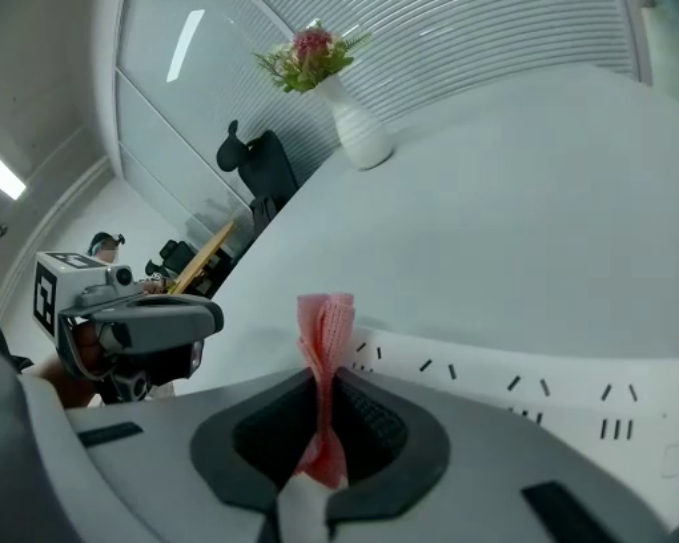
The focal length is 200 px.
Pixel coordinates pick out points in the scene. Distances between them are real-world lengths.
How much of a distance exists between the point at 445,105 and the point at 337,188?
1.404 ft

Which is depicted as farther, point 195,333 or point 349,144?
point 349,144

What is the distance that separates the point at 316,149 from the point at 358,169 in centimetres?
59.6

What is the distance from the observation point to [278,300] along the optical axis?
27.8 cm

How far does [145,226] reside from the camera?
2414mm

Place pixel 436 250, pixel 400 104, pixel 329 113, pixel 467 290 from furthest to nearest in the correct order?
pixel 329 113 → pixel 400 104 → pixel 436 250 → pixel 467 290

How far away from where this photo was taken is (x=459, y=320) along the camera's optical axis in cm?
12.5

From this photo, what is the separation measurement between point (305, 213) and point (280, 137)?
75.4 centimetres

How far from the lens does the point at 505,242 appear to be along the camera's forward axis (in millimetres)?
136

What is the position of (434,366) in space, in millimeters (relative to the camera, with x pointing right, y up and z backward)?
(48, -48, -91)

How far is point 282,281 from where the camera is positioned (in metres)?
0.306

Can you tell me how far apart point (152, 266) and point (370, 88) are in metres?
3.431

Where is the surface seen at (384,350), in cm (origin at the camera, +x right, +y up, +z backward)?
(2.7, -4.7, -11.3)

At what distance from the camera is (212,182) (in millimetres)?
1404

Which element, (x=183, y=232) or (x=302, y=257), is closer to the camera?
(x=302, y=257)

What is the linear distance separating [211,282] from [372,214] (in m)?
2.344

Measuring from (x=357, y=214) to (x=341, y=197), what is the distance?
109 mm

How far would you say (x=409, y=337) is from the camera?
110 millimetres

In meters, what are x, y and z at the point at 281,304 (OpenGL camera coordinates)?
(-0.080, -0.045, -0.267)

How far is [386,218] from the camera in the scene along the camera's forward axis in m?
0.254

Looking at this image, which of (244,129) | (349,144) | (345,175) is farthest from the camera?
(244,129)

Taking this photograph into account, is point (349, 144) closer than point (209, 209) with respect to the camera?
Yes

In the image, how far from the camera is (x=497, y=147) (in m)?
0.210
